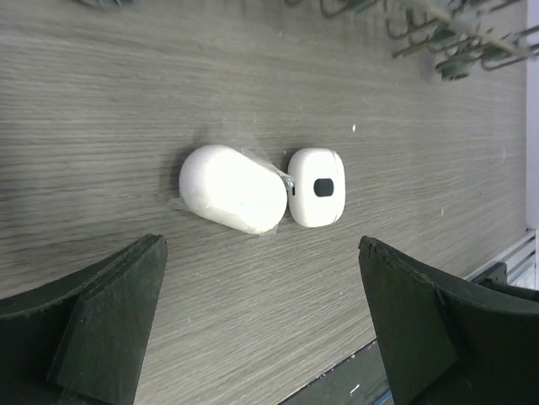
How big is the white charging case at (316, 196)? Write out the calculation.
Physical span ≈ 5.1 cm
Opposite edges: (315, 147), (317, 226)
Span in the image = √((317 - 315)² + (226 - 147)²) = 79 px
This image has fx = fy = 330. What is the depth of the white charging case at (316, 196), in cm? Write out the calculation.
Depth = focal length · physical span / span in the image = 330 · 5.1 / 79 = 21.3 cm
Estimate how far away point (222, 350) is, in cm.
19.7
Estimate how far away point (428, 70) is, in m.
0.348
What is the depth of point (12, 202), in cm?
13.1
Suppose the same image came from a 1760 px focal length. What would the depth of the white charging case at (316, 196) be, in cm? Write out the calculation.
Depth = focal length · physical span / span in the image = 1760 · 5.1 / 79 = 113.6 cm
